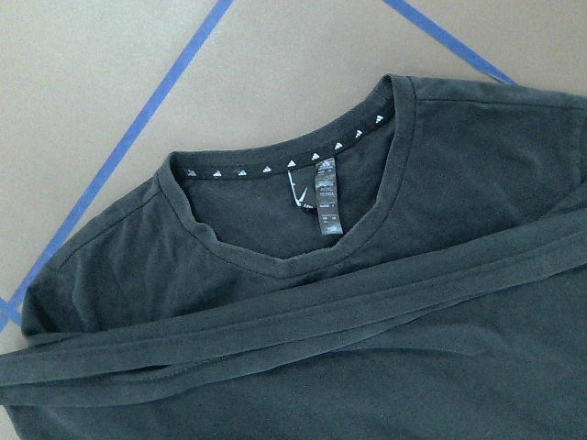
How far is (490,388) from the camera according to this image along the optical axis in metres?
0.31

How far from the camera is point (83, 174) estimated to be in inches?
13.61

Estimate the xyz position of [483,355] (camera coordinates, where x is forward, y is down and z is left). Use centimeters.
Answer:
(30.9, 10.0, -13.8)

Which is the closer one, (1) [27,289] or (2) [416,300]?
(2) [416,300]

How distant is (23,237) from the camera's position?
35.3 centimetres

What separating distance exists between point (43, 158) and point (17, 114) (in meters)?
0.04

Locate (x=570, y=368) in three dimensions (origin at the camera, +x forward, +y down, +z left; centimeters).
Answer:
(30.2, 10.8, -19.7)

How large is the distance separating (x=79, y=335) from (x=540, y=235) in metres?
0.36

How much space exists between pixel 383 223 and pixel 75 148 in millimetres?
254

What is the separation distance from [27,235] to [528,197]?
397 millimetres

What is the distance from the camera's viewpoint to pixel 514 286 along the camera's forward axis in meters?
0.31

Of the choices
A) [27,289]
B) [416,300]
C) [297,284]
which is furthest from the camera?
[27,289]

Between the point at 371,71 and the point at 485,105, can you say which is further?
the point at 371,71

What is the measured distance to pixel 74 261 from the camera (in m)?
0.35

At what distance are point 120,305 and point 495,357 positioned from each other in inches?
11.48

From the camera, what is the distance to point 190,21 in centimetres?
33.8

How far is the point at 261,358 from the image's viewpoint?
316mm

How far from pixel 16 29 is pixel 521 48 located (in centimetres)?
40.2

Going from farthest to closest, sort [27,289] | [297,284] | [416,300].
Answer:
[27,289] → [297,284] → [416,300]

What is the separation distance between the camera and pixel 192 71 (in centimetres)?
33.8

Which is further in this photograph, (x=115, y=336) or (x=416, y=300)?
(x=115, y=336)

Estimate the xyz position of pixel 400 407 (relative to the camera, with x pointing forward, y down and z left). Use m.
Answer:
(0.318, 0.142, -0.079)

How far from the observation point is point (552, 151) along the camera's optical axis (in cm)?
30.9
